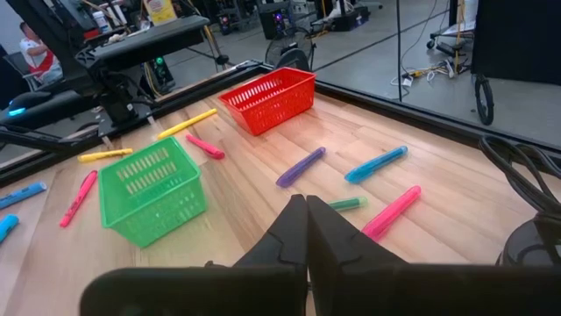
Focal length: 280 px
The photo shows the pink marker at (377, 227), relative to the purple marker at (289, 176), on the right.
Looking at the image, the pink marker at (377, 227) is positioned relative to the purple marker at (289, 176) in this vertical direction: down.
